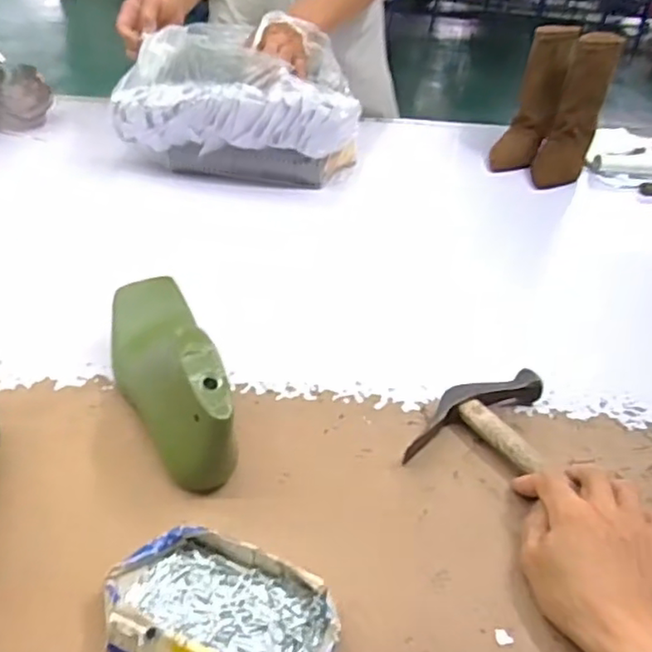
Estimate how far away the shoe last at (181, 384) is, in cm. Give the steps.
Endpoints: (119, 288), (230, 475)
Physical size: about 17.4 cm
Size in pixels = sqrt((230 - 119)^2 + (475 - 288)^2) = 217 px
Focal length: about 640 px
Depth = focal length * physical size / size in pixels = 640 * 17.4 / 217 = 51.3 cm
